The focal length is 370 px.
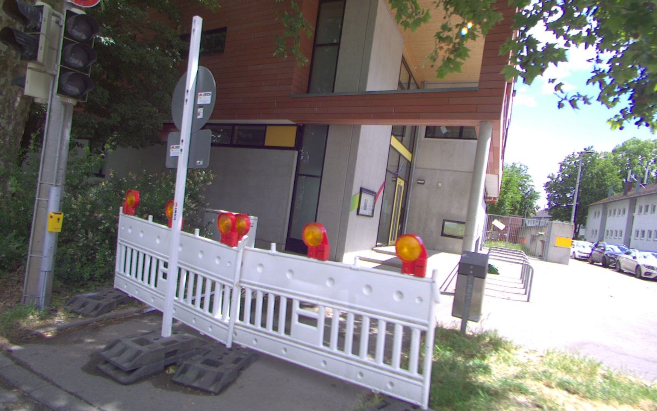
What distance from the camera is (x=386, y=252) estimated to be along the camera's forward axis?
39.5 feet

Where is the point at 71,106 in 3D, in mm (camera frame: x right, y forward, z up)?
(-2750, 3944, 1018)

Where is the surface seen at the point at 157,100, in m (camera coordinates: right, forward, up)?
(-4.09, 8.86, 2.41)

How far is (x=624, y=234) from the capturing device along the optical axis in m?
47.3

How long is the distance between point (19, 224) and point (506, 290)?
9.46 metres

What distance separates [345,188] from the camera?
1016 centimetres

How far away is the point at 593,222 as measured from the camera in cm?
5913

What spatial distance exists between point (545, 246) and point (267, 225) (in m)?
16.1

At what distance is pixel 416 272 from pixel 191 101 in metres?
2.38

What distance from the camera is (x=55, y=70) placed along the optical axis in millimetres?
3783

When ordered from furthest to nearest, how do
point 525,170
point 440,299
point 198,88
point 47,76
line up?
point 525,170, point 440,299, point 47,76, point 198,88

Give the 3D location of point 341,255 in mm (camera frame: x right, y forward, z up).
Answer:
(349, 10080, -1303)

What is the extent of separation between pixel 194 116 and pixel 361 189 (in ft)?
24.8

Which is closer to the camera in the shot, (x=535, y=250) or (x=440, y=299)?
(x=440, y=299)

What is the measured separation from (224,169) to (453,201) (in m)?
9.16

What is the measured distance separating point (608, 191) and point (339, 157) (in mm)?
67344

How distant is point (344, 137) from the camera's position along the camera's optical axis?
10.2m

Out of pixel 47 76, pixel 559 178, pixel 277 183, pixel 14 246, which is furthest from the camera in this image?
pixel 559 178

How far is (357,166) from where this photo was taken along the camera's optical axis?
10134 mm

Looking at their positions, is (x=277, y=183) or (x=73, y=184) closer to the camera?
(x=73, y=184)

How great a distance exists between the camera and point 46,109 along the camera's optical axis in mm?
3740

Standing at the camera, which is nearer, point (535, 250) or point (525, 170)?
point (535, 250)

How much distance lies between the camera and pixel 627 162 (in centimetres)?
6628
